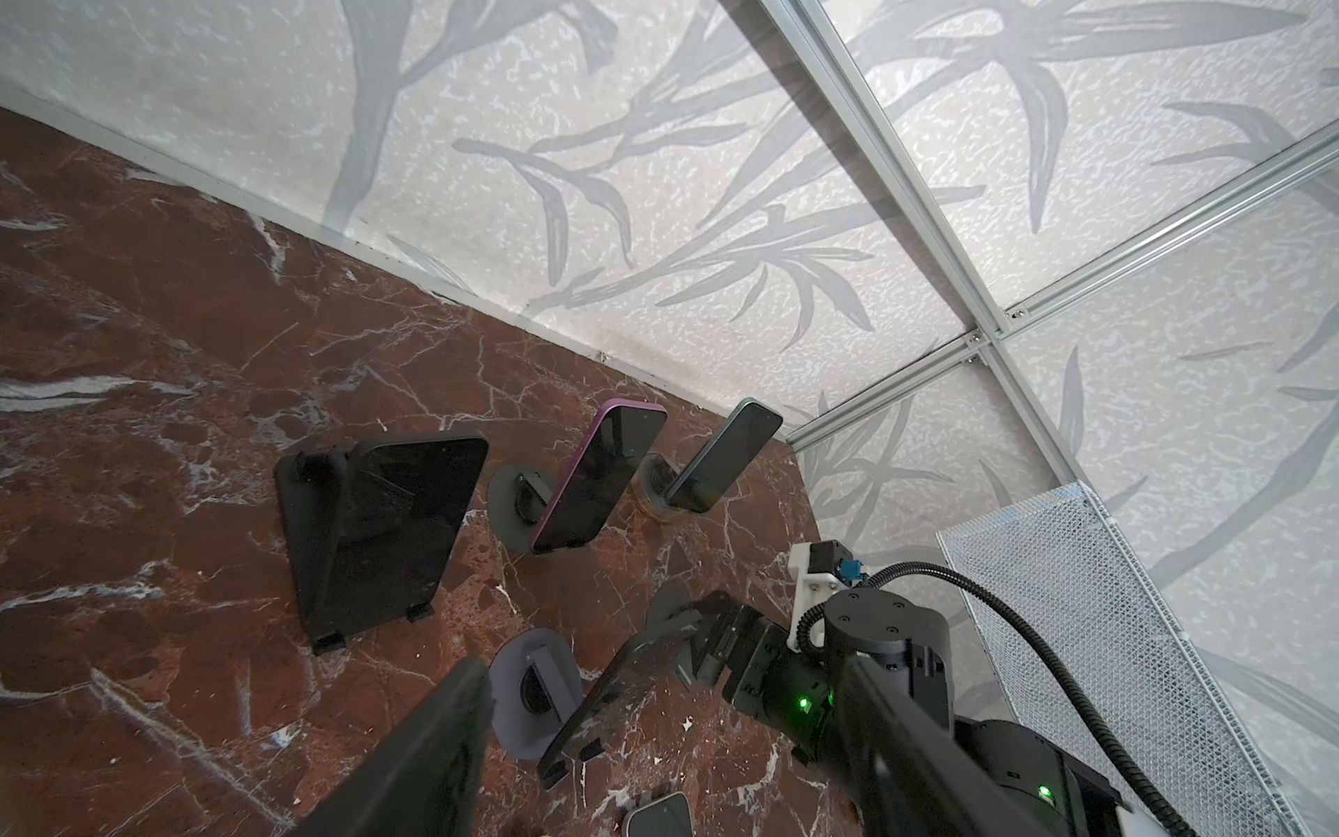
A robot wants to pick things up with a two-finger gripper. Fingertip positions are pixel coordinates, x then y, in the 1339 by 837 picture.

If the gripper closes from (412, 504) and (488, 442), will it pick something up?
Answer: No

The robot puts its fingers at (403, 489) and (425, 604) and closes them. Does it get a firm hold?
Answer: No

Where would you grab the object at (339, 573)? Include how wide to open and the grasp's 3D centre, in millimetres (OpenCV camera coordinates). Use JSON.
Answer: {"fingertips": [[317, 493], [489, 476]], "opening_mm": 90, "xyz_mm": [-141, 35, 263]}

